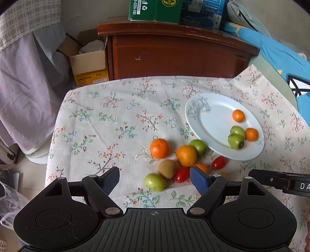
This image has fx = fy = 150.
At what distance from the camera does the dark wooden cabinet near x=174, y=56 appear, in inches?
=> About 13.6 inches
Please tell me whether the cardboard box near x=89, y=65 or the brown kiwi near x=167, y=169 is farther from the camera.
=> The cardboard box
How far should the jaws open to grab the brown kiwi near x=167, y=169, in inches?
=> About 1.0 inches
